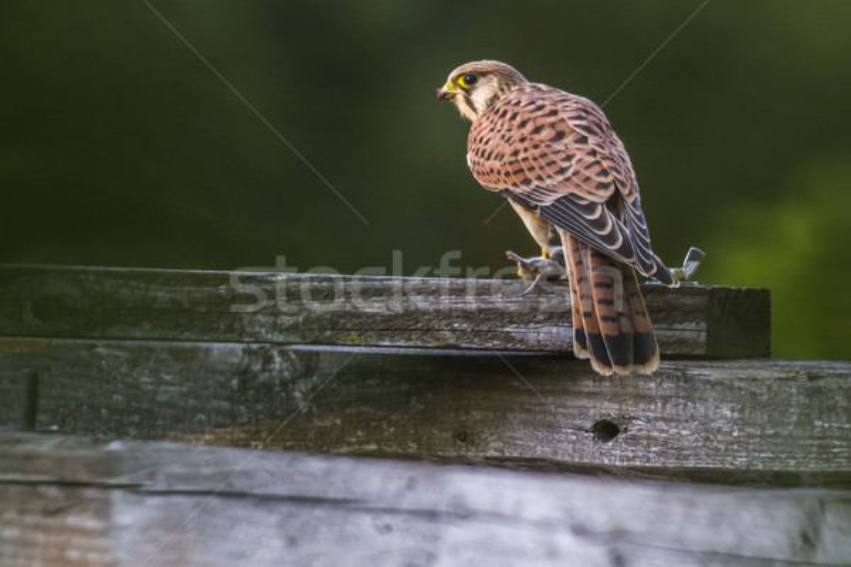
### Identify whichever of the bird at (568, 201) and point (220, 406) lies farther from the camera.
the bird at (568, 201)

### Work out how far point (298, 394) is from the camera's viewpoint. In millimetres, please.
754 millimetres

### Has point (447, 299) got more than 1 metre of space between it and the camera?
nope

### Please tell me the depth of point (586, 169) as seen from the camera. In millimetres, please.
913 millimetres

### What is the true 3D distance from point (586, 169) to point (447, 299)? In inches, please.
9.8 inches

